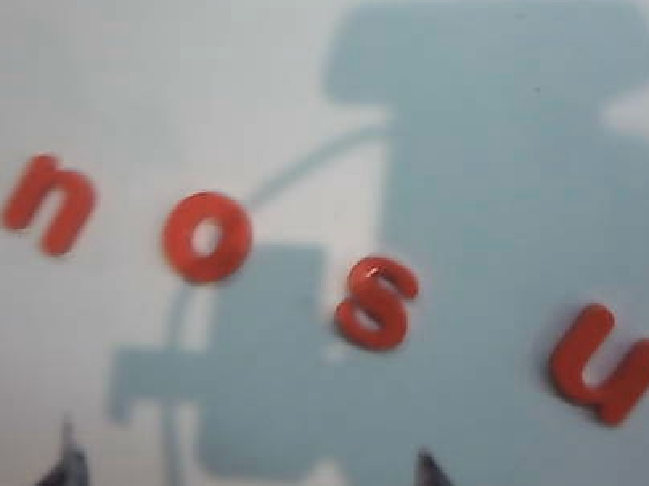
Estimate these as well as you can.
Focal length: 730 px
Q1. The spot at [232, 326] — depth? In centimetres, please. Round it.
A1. 21

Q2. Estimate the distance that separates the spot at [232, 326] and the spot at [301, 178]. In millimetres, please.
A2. 46

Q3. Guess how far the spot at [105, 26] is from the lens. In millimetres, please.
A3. 215

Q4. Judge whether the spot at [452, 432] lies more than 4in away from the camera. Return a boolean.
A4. true

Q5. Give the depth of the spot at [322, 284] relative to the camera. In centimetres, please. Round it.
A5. 21

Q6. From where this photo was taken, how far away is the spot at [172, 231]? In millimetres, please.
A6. 206

